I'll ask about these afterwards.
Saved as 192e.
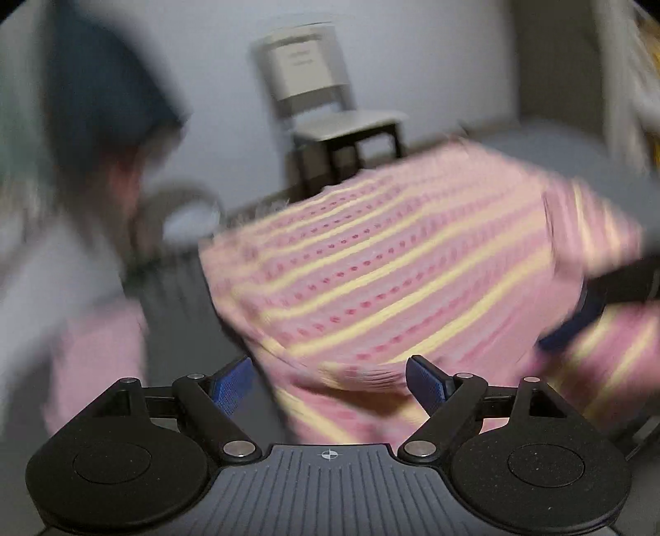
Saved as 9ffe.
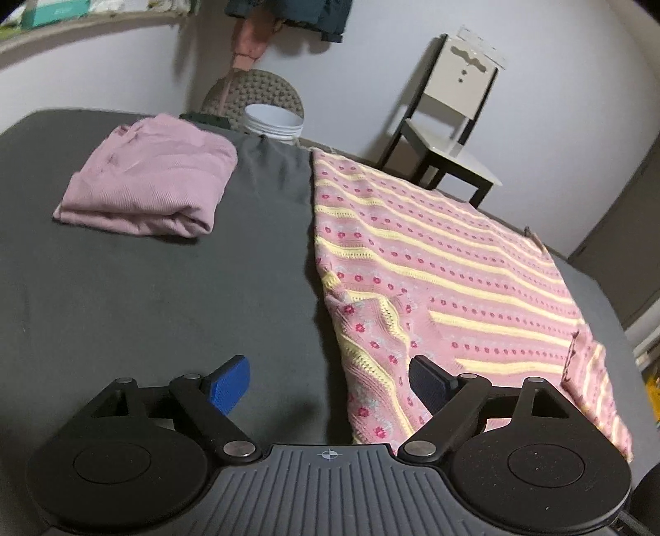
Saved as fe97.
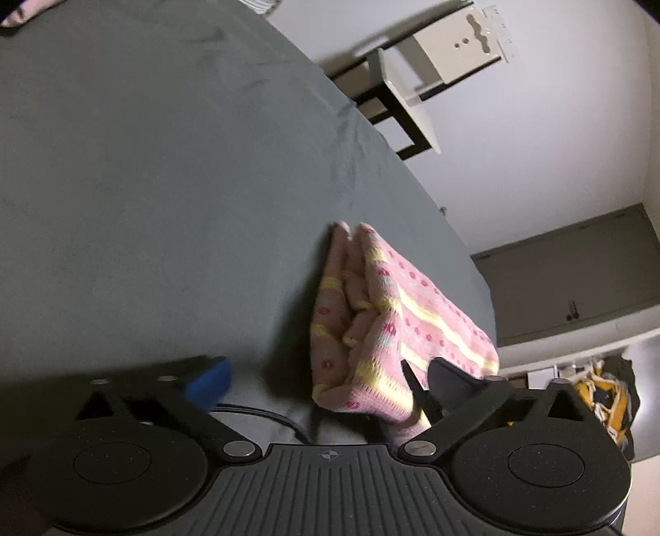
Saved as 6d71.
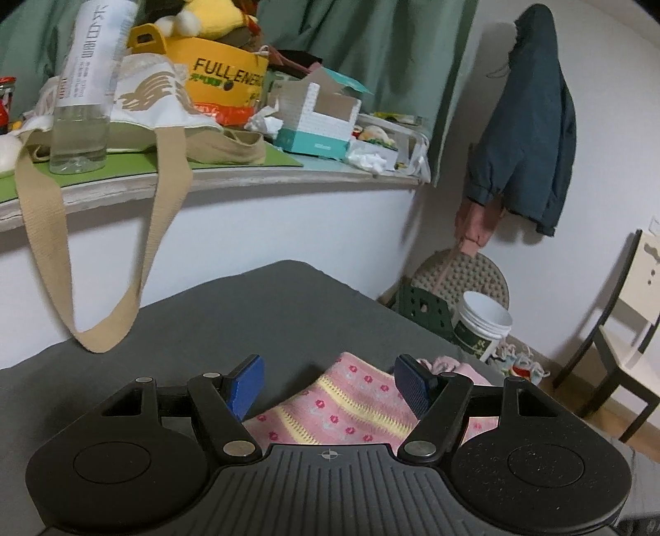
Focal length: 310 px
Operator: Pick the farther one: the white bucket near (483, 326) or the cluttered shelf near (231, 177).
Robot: The white bucket.
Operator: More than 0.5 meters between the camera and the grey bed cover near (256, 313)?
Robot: No.
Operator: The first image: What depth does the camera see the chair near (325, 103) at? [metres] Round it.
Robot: 1.41 meters.
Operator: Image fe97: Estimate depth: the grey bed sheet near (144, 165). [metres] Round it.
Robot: 0.12 meters.
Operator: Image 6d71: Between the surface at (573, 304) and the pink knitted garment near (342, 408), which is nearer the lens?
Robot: The pink knitted garment near (342, 408).
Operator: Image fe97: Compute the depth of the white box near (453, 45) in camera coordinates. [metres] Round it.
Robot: 1.02 meters.
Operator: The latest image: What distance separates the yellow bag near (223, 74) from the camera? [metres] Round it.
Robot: 0.54 meters.
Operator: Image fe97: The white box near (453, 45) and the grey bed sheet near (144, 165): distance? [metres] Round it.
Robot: 1.52 meters.
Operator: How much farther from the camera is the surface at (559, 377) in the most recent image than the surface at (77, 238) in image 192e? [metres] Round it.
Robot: 0.35 meters.
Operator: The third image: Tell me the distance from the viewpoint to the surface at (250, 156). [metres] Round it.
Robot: 0.18 meters.
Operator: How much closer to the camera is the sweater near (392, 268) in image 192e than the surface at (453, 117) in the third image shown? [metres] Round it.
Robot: 1.16 meters.
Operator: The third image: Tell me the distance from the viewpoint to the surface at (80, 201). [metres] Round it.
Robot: 0.10 meters.
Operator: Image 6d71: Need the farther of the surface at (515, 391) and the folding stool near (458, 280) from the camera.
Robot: The folding stool near (458, 280).
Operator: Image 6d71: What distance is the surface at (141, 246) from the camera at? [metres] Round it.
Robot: 0.28 meters.
